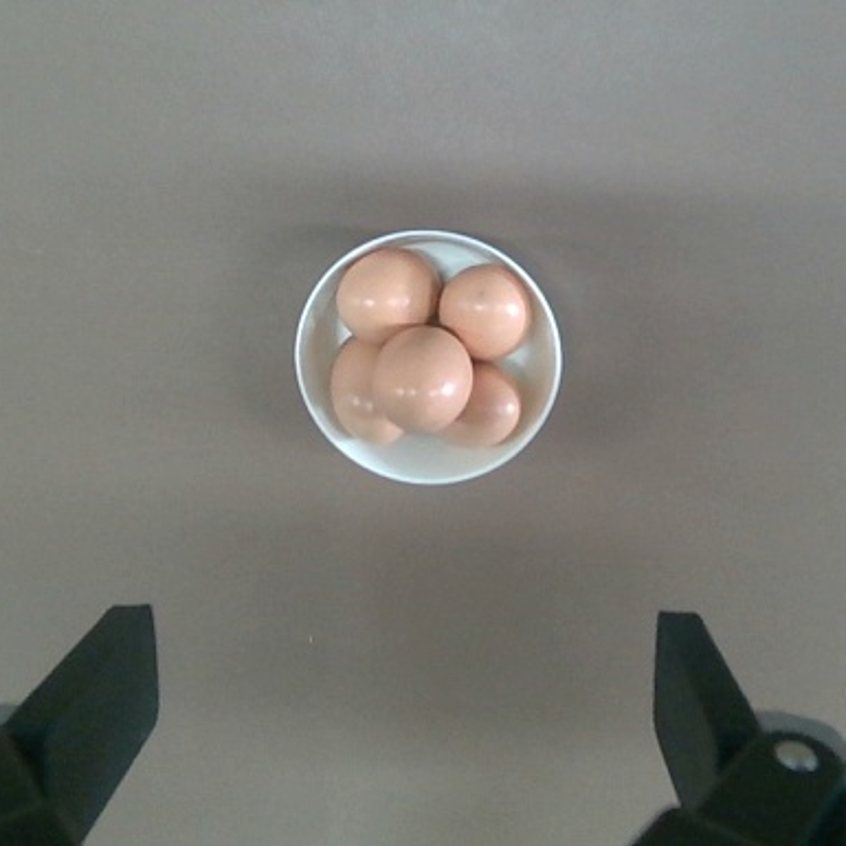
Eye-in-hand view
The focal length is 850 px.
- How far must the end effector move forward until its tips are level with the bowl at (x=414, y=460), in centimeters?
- About 23.5 centimeters.
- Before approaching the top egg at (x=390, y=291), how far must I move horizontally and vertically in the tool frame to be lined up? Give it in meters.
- 0.022 meters left; 0.049 meters up.
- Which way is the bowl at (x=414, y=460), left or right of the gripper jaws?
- Left.
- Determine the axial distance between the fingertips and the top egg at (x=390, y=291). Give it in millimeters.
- About 212 millimeters.
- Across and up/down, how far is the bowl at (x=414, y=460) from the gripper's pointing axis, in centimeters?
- 1.4 centimeters left; 3.3 centimeters down.
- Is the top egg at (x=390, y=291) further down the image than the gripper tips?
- No.
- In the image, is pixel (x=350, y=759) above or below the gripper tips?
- Below.
